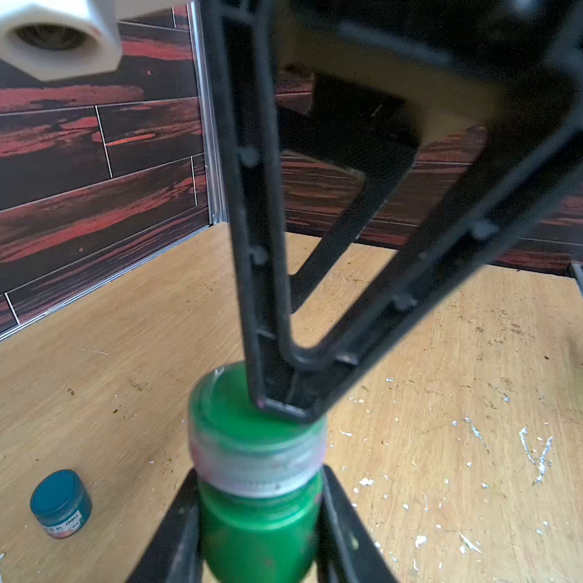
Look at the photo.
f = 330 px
How far in front of the end effector tip, along its axis, is the lid at pixel x=59, y=487?
9.3 centimeters
How far to the left or right of where the gripper is pointing is the lid at pixel x=59, y=487?
14.5 centimeters to the left
how much do we translate the arm in the plane at right angles to the fingers to target the lidless green paint jar at pixel x=257, y=454
0.0 centimeters to the right and 3.3 centimeters up
Based on the wrist camera, what up or down move of the end effector aligns it with the lid at pixel x=59, y=487?
14.0 centimeters down
